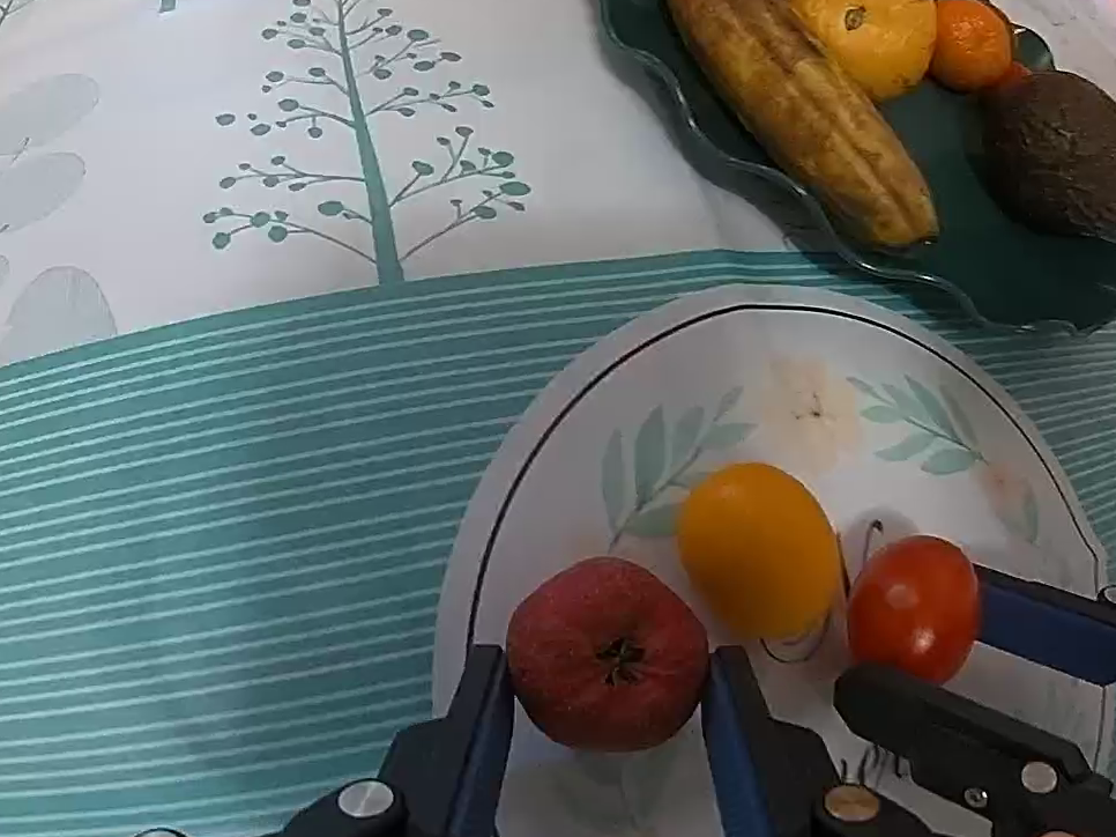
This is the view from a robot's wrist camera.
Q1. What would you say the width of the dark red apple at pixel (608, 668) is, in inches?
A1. Approx. 1.2 inches

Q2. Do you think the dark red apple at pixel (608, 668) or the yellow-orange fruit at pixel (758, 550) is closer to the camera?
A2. The dark red apple

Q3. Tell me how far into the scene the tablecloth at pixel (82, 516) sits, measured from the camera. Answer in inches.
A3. Approx. 4.9 inches

